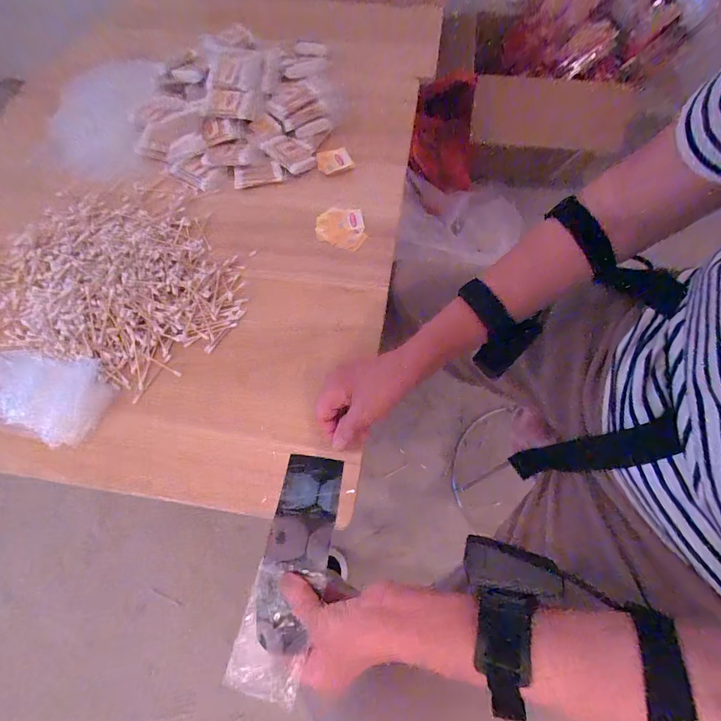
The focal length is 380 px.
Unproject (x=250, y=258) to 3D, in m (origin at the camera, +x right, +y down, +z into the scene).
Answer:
(-0.156, -0.144, 0.534)

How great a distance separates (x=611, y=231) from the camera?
324mm

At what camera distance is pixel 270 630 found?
1.132 feet

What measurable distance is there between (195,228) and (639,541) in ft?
2.129

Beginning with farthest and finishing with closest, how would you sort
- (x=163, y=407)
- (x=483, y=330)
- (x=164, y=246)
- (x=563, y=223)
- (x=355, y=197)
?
(x=355, y=197), (x=164, y=246), (x=163, y=407), (x=483, y=330), (x=563, y=223)

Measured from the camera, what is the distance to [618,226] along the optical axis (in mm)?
319

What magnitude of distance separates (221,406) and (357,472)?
17.8 cm

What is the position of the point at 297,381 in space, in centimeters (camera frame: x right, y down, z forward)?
(-7.6, 2.5, 45.1)

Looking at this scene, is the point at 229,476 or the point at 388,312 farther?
the point at 388,312

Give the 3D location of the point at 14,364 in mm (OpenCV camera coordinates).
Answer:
(-434, 5, 474)

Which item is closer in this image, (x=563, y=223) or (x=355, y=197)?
(x=563, y=223)

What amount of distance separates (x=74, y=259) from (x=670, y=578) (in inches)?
28.10

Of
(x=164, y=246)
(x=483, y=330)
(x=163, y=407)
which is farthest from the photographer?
(x=164, y=246)

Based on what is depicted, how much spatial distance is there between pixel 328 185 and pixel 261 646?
582mm

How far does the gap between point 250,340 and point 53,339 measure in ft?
0.761

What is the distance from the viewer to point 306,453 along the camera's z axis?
41.7cm

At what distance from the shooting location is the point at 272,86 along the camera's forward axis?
0.596 m

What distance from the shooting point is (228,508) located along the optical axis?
1.308ft

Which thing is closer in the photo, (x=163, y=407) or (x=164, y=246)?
(x=163, y=407)

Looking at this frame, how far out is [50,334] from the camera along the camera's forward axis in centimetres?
45.8

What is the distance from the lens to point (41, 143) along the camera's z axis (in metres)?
0.683

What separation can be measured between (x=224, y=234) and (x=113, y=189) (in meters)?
0.252

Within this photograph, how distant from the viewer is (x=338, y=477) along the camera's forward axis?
0.405m
